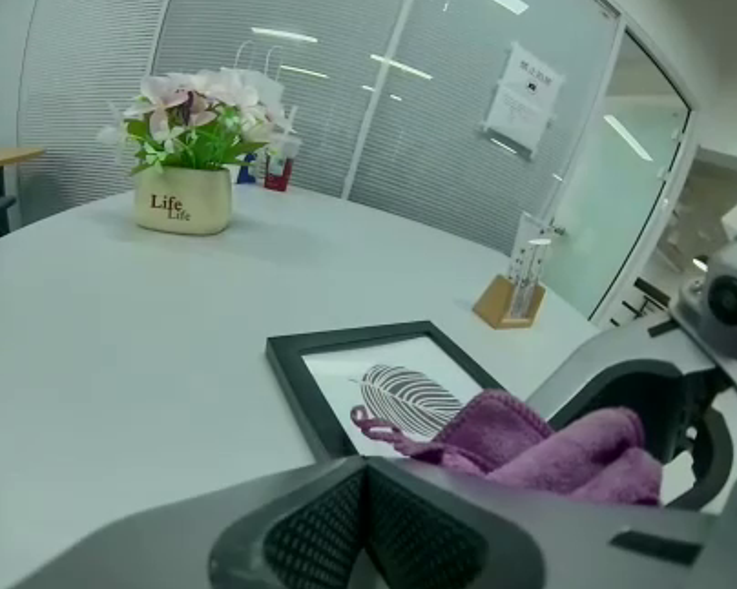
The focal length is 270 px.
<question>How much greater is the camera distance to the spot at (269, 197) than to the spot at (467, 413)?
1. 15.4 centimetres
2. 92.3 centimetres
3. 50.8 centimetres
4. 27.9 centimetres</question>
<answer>3.</answer>
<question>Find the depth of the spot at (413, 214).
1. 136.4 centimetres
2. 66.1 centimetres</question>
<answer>1.</answer>
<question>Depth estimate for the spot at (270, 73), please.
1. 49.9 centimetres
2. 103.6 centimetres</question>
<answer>2.</answer>
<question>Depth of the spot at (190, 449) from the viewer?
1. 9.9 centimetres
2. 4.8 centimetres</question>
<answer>1.</answer>
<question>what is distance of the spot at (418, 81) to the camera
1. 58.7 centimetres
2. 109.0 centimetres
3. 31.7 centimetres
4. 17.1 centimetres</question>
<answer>2.</answer>
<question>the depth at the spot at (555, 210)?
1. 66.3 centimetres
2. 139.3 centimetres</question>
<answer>2.</answer>
